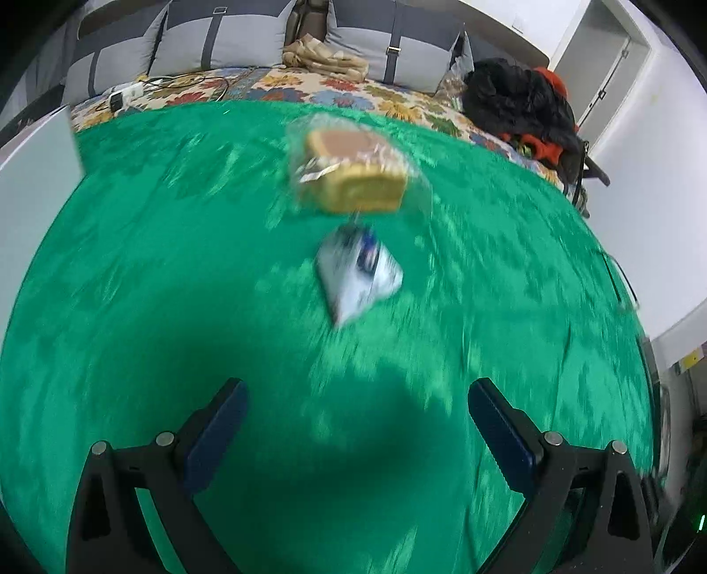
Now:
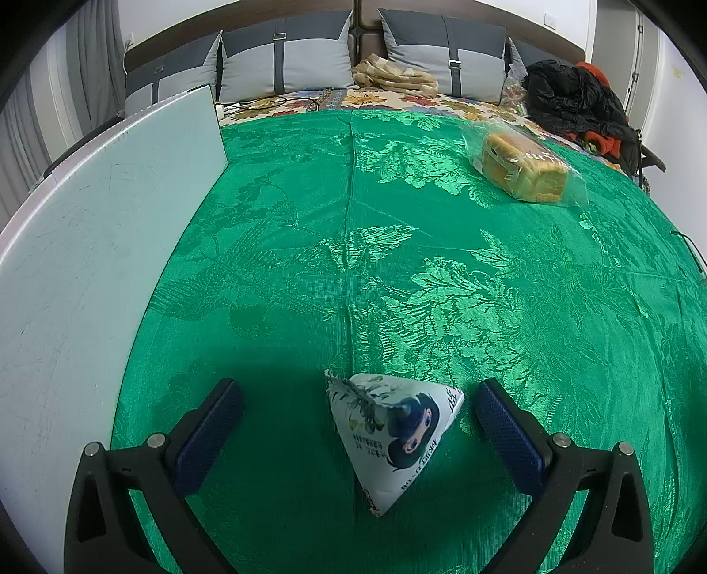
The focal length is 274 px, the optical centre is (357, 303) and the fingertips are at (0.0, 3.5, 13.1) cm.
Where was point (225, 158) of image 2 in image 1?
[82, 170]
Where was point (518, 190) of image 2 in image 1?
[320, 201]
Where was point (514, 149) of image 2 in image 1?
[323, 150]
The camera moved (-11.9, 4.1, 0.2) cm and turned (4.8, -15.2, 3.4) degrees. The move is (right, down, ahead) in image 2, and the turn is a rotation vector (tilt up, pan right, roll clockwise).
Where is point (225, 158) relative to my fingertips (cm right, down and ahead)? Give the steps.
Same point in image 1: (82, 170)
Lens distortion: too large to triangulate
Depth by eye ≈ 23.7 cm
Right of the camera ≈ -14.0 cm
Down from the camera ≈ -15.5 cm
From the fingertips = (right, down, depth) - fingertips = (-14.0, -15.5, 23.7) - (0.0, 3.5, 13.1) = (-14.0, -19.0, 10.6) cm
Between the fingers? no
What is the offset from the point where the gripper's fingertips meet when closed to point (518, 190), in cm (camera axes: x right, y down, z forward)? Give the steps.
Same point in image 1: (320, 201)
Lens distortion: too large to triangulate
Depth by eye ≈ 19.4 cm
Right of the camera ≈ 14.2 cm
Down from the camera ≈ -9.9 cm
From the fingertips = (right, down, depth) - fingertips = (14.2, -9.9, 19.4) - (0.0, 3.5, 13.1) = (14.2, -13.4, 6.3) cm
Between the fingers? no
